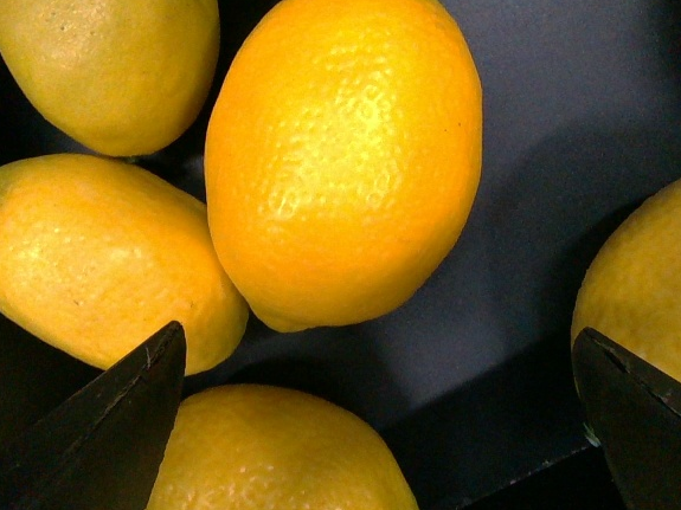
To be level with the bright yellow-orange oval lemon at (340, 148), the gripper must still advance 8 mm.
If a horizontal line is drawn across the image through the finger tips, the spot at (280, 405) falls below it.
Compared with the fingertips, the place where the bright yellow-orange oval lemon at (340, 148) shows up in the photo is higher.
